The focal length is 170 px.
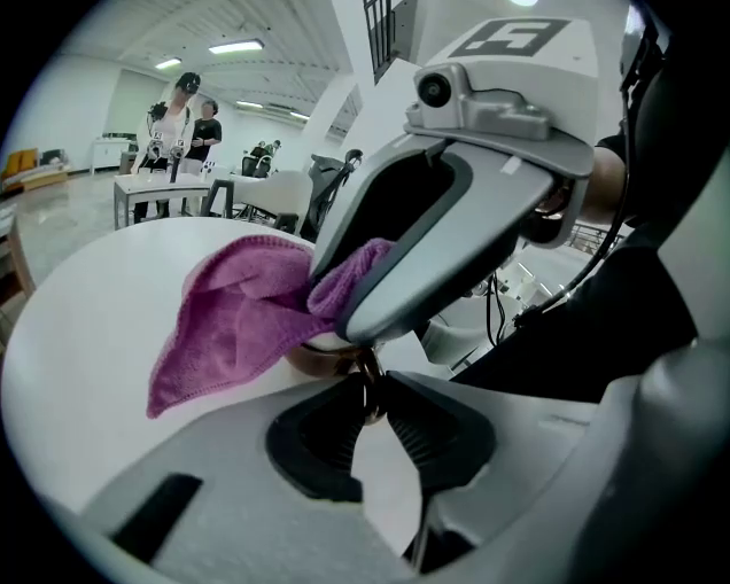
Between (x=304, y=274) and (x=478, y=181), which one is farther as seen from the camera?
(x=304, y=274)

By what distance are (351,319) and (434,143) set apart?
11.0 cm

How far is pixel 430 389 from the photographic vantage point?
0.057 meters

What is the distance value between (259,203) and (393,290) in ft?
3.690

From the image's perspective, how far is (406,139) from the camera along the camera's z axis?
0.306 feet

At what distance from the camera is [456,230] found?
2.32 inches

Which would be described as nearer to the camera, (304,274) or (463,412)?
(463,412)

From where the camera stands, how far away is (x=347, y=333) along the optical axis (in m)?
0.079

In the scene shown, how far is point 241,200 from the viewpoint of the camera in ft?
2.690

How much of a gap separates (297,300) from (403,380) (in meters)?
0.059

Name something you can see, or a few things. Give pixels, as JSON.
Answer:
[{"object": "mug", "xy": [317, 363]}]

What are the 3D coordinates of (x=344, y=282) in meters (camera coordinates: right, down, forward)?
(-0.009, -0.004, 0.079)

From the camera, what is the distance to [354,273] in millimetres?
78

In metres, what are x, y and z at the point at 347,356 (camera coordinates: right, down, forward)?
(-0.009, 0.032, 0.083)

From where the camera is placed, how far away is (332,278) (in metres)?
0.084

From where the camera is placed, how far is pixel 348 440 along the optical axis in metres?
0.065

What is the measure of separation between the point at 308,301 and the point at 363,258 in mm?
36
